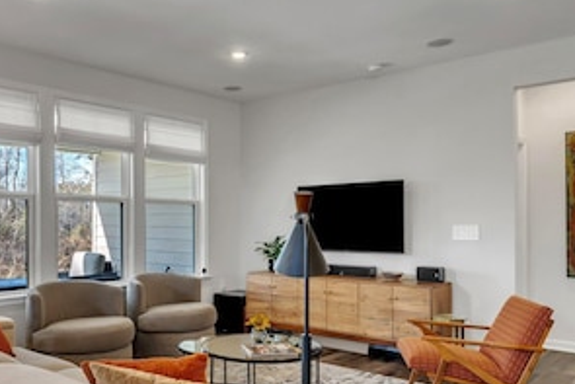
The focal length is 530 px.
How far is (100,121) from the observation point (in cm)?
522

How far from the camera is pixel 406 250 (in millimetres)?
5649

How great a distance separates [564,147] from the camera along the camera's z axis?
592 cm

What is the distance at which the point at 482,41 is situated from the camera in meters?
4.94

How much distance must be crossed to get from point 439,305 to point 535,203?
1.74 m

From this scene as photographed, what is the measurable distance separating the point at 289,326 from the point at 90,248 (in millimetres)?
2250

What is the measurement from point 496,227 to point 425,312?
103cm

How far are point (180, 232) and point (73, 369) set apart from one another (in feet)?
11.4

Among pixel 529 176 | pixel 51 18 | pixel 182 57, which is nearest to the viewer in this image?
pixel 51 18

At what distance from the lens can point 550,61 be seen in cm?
499

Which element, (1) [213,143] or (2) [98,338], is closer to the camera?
(2) [98,338]

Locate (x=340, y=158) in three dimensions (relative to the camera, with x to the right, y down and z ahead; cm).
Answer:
(54, -35, 615)

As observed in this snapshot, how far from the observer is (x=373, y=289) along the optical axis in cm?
521

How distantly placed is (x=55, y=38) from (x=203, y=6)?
138 cm

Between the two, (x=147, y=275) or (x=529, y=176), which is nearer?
(x=147, y=275)

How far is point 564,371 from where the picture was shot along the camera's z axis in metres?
4.93

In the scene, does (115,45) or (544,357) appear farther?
(544,357)

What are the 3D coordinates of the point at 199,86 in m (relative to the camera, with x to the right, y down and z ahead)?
(-1.03, -1.18, 6.08)

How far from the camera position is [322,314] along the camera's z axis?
5.48 meters

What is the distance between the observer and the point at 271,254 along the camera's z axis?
615cm

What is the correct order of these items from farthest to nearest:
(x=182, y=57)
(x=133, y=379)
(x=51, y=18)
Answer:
1. (x=182, y=57)
2. (x=51, y=18)
3. (x=133, y=379)

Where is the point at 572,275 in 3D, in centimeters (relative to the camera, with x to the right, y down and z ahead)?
(280, 87, 578)

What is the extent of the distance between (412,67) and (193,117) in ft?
7.94
